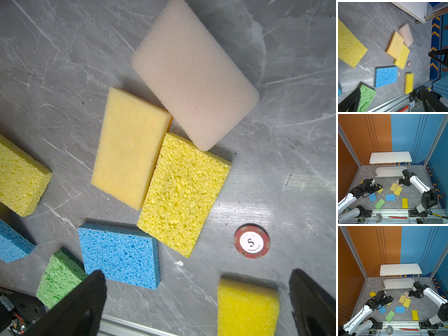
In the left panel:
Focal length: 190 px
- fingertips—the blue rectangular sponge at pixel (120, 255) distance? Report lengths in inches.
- 8.4 in
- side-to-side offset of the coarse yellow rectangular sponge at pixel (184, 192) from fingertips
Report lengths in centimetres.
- Left: 1.2 cm
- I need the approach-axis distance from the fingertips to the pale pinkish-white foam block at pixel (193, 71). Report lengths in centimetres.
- 13.3 cm
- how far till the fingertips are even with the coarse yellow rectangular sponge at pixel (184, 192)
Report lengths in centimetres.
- 12.1 cm
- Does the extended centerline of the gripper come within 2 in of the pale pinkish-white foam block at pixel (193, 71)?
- No
